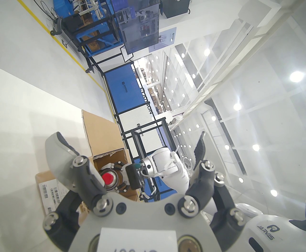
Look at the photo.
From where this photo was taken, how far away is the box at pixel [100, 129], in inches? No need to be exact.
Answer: 14
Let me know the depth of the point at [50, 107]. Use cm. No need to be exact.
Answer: 40
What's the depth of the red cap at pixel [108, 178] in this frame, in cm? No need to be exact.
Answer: 36
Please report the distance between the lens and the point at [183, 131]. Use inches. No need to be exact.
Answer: 244
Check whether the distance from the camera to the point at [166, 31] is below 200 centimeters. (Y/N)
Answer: N
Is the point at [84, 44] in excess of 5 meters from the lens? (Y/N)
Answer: N
